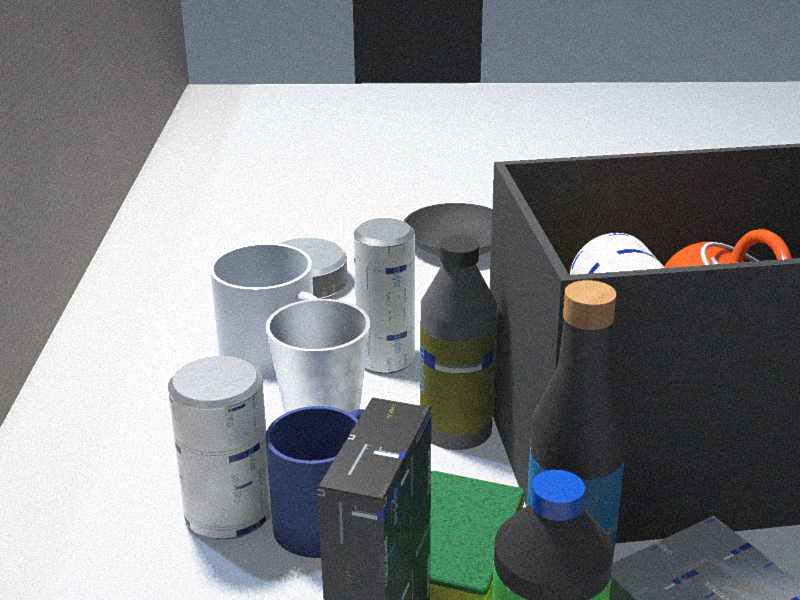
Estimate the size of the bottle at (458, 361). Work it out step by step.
True span ≈ 17.8 cm
Opposite edges: (458, 235), (458, 449)
Span in pixels = 449 - 235 = 214 px
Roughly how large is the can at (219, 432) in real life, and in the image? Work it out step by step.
True span ≈ 13.3 cm
Opposite edges: (212, 356), (229, 538)
Span in pixels = √((229 - 212)² + (538 - 356)²) = 183 px
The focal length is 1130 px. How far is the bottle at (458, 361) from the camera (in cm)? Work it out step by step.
Distance from the camera = focal length × true span / span in pixels = 1130 × 17.8 / 214 = 94.0 cm
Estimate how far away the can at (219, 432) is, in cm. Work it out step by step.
Distance from the camera = focal length × true span / span in pixels = 1130 × 13.3 / 183 = 82.1 cm
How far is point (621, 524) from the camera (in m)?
0.810
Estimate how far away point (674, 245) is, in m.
0.930
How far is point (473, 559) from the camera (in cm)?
75.2
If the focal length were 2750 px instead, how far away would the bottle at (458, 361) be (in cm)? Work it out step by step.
Distance from the camera = focal length × true span / span in pixels = 2750 × 17.8 / 214 = 228.7 cm
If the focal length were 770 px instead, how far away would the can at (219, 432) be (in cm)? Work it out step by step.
Distance from the camera = focal length × true span / span in pixels = 770 × 13.3 / 183 = 56.0 cm
